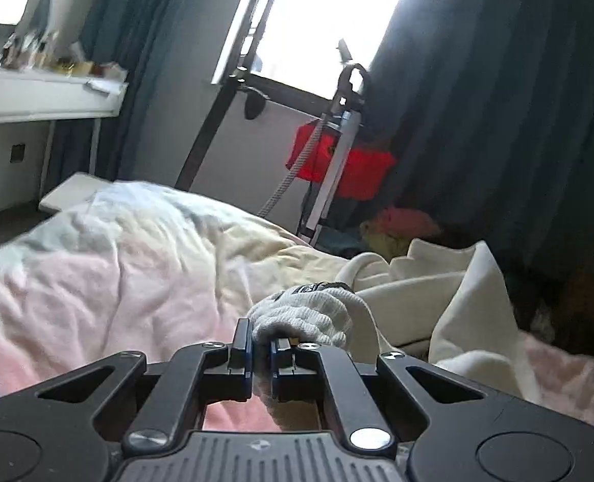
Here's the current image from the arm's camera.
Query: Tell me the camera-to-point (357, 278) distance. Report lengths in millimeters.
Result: 572 mm, roughly.
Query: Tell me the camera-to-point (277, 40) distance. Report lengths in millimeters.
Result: 1739 mm, roughly.
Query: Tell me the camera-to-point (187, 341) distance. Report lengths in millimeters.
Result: 353 mm, roughly.
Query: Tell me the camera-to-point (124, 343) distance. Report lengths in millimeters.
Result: 311 mm, roughly.
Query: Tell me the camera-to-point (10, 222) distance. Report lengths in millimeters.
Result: 1488 mm, roughly.
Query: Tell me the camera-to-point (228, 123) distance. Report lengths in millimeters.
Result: 1759 mm, roughly.
